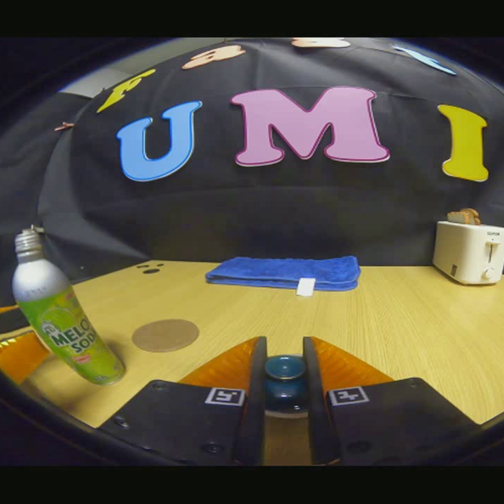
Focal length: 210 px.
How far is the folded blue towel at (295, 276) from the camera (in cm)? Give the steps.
Real size: about 34.3 cm
Edges: (206, 278), (359, 275)
Apparent size = sqrt((359 - 206)^2 + (278 - 275)^2) = 153 px
Distance = focal length * real size / apparent size = 210 * 34.3 / 153 = 47.1 cm
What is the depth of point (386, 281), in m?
0.44
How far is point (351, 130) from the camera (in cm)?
36.6
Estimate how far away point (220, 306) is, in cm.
34.9
